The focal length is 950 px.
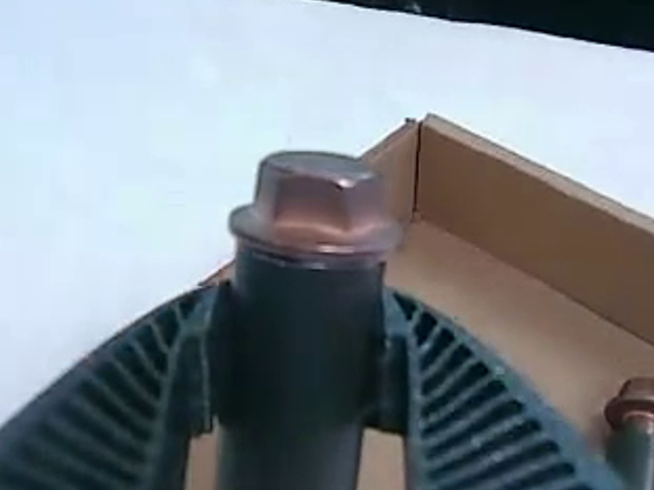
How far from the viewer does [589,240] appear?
0.842ft

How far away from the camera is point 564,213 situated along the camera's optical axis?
25.8 cm

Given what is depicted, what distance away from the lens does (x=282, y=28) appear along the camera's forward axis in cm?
39.1

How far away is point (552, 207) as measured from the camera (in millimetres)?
260

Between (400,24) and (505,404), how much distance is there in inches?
11.80

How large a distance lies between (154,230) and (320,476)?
20.7 cm

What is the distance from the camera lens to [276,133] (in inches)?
13.56

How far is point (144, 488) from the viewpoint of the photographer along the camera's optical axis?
0.092 m

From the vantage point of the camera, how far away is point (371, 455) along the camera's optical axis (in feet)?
0.820

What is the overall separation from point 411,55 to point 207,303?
0.267 m

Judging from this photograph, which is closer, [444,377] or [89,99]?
[444,377]

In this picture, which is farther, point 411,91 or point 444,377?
point 411,91

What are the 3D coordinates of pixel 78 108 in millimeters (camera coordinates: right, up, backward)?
(-97, 53, -369)

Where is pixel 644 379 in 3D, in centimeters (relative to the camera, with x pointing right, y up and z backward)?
(8.0, -3.4, -24.4)

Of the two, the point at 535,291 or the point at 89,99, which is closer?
the point at 535,291

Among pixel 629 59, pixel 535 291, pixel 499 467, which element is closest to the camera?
pixel 499 467

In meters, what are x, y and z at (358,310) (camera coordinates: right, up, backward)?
(0.004, -0.008, -0.115)

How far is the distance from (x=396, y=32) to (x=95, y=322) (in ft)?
0.558

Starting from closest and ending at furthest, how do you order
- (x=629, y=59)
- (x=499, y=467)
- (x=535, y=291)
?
(x=499, y=467) < (x=535, y=291) < (x=629, y=59)

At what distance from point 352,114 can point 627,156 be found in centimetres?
9.9

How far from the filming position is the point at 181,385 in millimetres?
109

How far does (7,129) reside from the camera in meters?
0.366

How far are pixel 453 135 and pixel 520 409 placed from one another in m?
0.181
